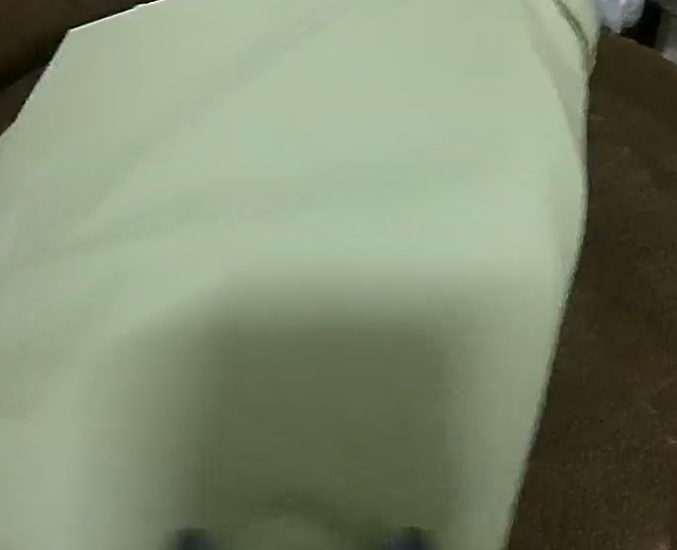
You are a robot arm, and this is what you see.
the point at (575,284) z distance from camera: 8.4 inches
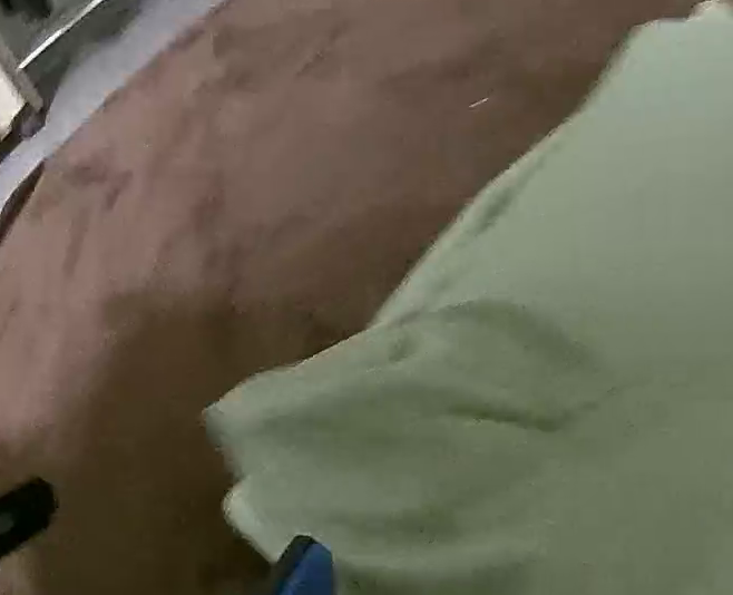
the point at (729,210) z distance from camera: 7.3 inches
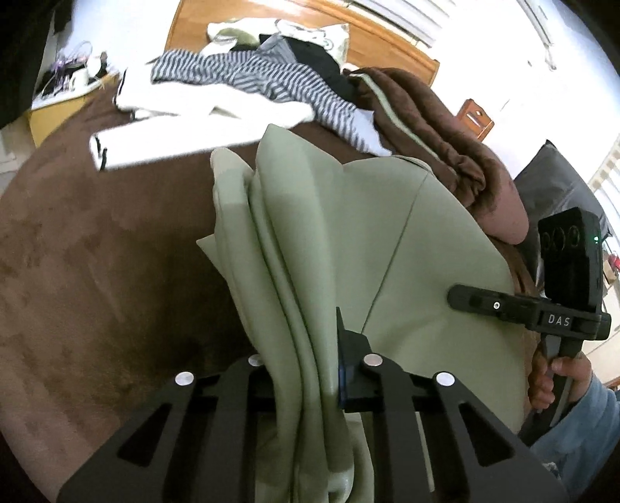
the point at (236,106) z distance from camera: 16.0 inches
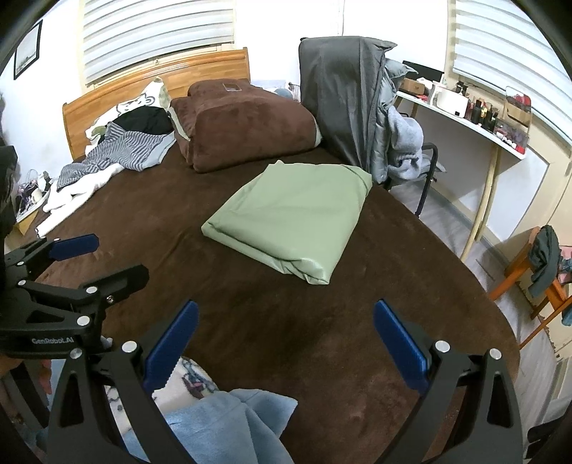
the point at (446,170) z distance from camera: 51.1 inches
